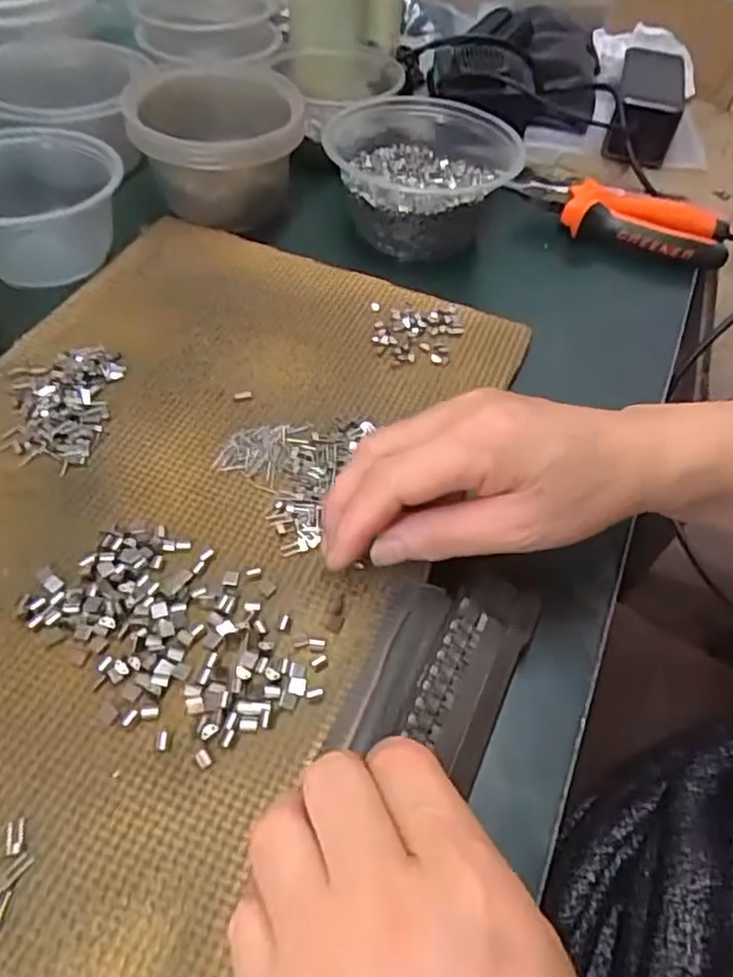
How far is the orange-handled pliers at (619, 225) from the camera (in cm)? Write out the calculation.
Edge pixels: (505, 187), (732, 241)
Real size across the view ≈ 17.9 cm
Size in pixels = √((732 - 505)² + (241 - 187)²) = 233 px
Focal length ≈ 670 px
Depth = focal length × real size / size in pixels = 670 × 17.9 / 233 = 51.5 cm
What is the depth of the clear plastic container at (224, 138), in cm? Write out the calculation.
Edge pixels: (121, 111), (305, 111)
Real size across the view ≈ 12.8 cm
Size in pixels = 305 - 121 = 184 px
Depth = focal length × real size / size in pixels = 670 × 12.8 / 184 = 46.6 cm
